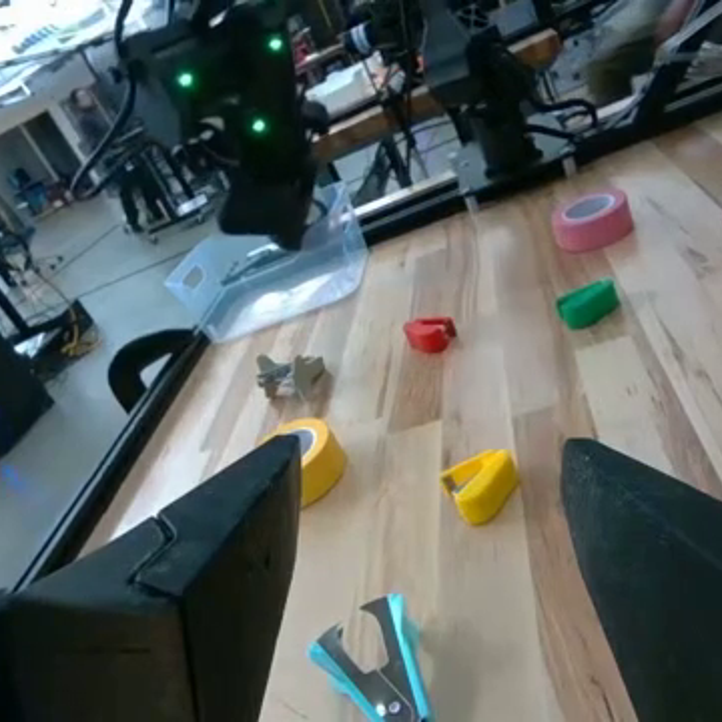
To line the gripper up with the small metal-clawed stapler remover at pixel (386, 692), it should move 0.008m to the left and 0.151m down.
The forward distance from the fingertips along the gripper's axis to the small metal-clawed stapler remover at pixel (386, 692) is 0.098m.
